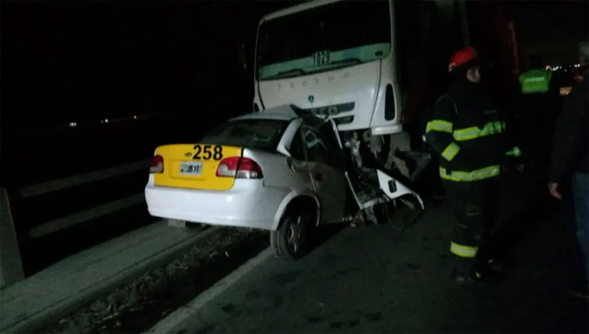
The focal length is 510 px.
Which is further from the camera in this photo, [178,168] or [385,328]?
[178,168]

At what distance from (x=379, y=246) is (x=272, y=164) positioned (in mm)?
1502

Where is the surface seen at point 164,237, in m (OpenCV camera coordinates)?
(-1.53, 0.83, 5.98)

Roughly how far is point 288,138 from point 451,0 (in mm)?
4360

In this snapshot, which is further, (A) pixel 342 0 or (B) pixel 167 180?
(A) pixel 342 0

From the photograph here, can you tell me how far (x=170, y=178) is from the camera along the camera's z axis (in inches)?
199

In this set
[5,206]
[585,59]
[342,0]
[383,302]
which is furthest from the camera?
[342,0]

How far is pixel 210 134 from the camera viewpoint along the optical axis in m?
5.63

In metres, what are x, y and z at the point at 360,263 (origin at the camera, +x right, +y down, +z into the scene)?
(0.64, 0.93, 4.95)

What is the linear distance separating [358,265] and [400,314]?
113 centimetres

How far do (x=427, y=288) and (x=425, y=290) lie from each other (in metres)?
0.04

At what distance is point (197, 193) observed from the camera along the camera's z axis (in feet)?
15.7

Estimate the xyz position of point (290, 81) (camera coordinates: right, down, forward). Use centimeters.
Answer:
(-6, -120, 717)

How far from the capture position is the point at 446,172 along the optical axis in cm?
406

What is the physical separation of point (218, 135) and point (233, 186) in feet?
3.50

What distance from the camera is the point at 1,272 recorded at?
4840mm

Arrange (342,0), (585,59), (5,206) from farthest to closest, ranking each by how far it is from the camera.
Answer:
(342,0) → (5,206) → (585,59)

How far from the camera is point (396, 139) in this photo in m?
6.95

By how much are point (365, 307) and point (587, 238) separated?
1.64 meters

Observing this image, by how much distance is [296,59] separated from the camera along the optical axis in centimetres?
729

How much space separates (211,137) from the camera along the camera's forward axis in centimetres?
553

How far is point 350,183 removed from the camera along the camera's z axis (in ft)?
18.7
